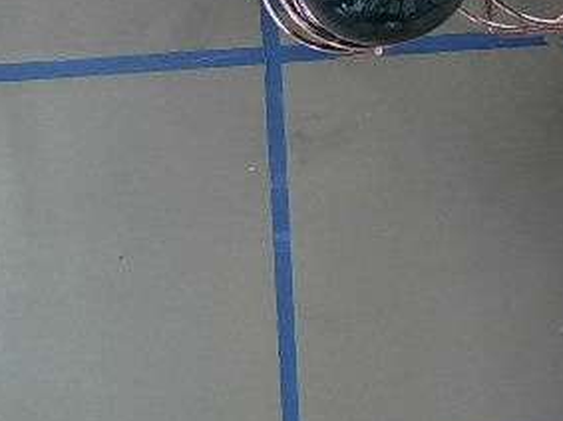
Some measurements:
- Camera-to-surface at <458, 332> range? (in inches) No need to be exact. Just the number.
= 21
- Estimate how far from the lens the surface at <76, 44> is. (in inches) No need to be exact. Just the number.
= 20
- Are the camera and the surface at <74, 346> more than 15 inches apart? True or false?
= true
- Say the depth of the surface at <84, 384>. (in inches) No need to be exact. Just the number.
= 21
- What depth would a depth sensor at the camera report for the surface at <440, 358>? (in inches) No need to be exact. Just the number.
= 22
